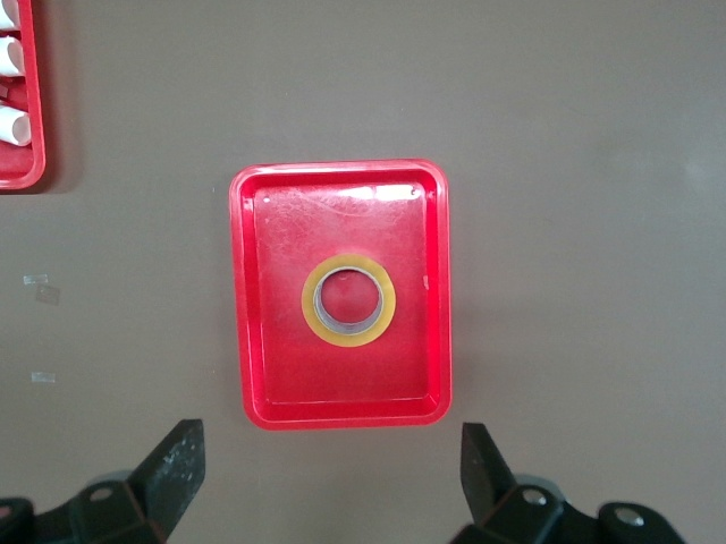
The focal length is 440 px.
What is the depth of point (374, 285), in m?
0.574
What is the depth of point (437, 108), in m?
0.554
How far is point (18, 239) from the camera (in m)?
0.566
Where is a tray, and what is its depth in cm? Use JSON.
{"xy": [250, 339], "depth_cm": 55.8}
